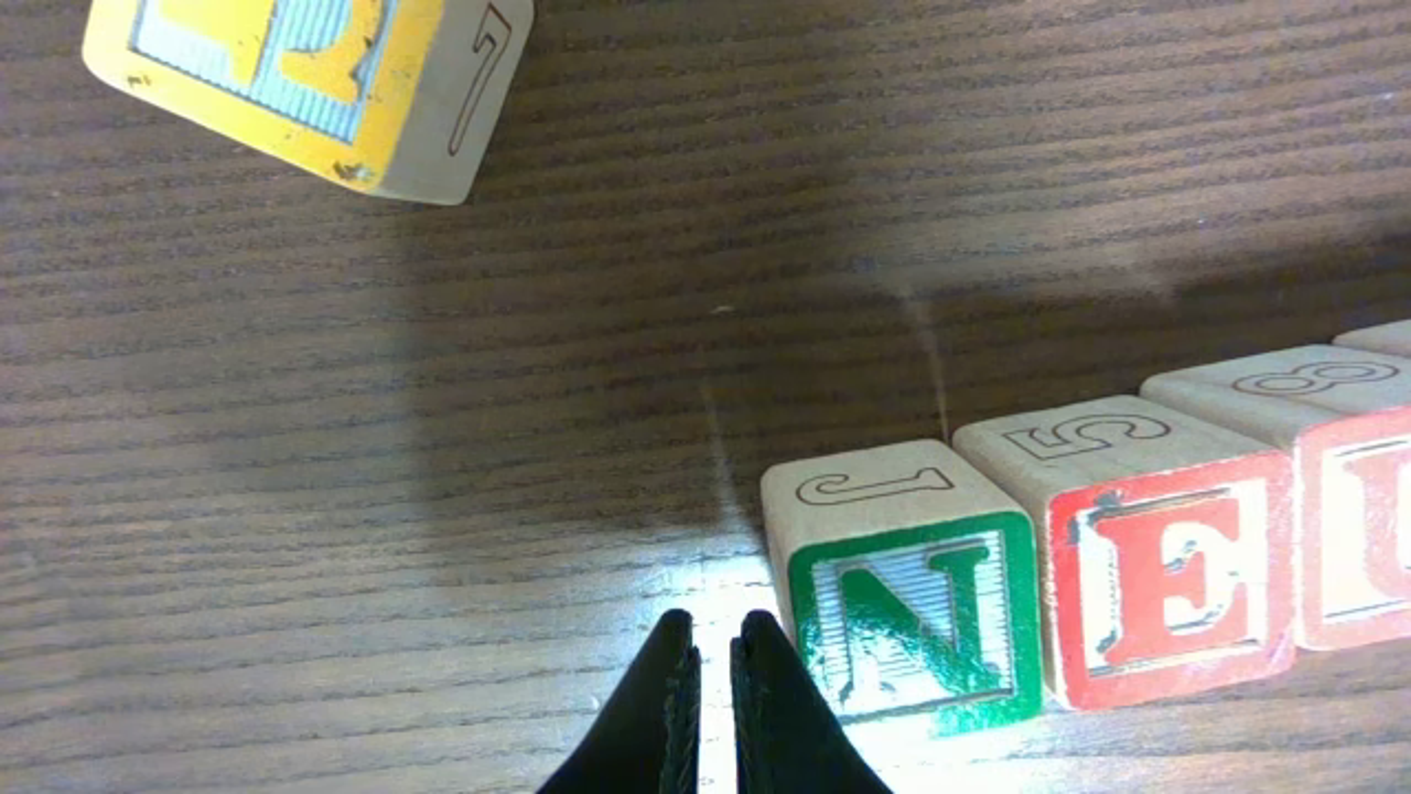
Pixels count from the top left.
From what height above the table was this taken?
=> Approximately 10.6 centimeters.
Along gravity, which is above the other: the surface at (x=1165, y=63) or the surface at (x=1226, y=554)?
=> The surface at (x=1226, y=554).
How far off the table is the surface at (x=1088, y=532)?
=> Approximately 3.0 centimeters.
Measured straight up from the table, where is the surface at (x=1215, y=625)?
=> Approximately 3.0 centimeters.
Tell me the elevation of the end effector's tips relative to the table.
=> Approximately 2.1 centimeters.
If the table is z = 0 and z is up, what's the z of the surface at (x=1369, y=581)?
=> Approximately 3.0 centimeters.
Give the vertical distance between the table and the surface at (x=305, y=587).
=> Approximately 0.0 centimeters.
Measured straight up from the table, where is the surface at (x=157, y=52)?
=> Approximately 3.0 centimeters.
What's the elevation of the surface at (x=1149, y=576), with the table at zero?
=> Approximately 3.0 centimeters.
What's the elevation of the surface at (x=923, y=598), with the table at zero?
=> Approximately 3.5 centimeters.
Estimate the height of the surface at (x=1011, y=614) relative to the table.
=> Approximately 3.5 centimeters.
